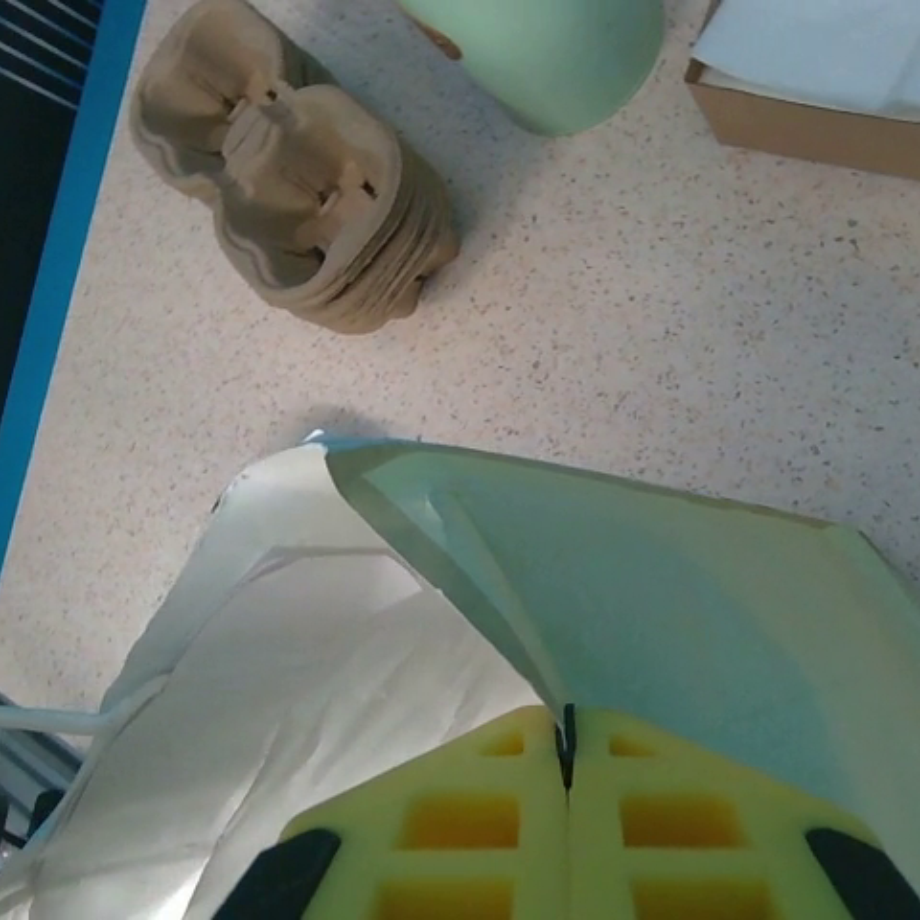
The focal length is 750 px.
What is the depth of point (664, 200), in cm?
38.6
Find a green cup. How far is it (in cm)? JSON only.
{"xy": [562, 62], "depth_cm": 36.2}
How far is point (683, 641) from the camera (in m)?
0.115
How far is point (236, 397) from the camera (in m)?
0.517
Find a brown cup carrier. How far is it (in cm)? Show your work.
Location: (332, 211)
Opposite edges: (154, 55), (417, 296)
Size in pixels = sqrt((417 - 154)**2 + (296 - 55)**2) = 357 px
Actual size ~ 21.3 cm
Depth = focal length * actual size / size in pixels = 750 * 21.3 / 357 = 44.7 cm
